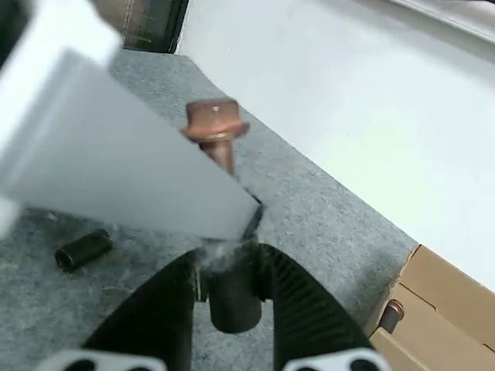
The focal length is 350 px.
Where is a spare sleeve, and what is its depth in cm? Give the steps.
Location: (83, 249)
Opposite edges: (58, 264), (109, 235)
Apparent size = √((109 - 58)² + (264 - 235)²) = 59 px
Physical size ≈ 4.0 cm
Distance = focal length · physical size / apparent size = 350 · 4.0 / 59 = 23.7 cm
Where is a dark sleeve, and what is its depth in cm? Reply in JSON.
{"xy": [233, 304], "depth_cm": 11.2}
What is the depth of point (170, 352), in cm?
7.7
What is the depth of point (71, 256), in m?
0.237
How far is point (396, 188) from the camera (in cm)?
46.7
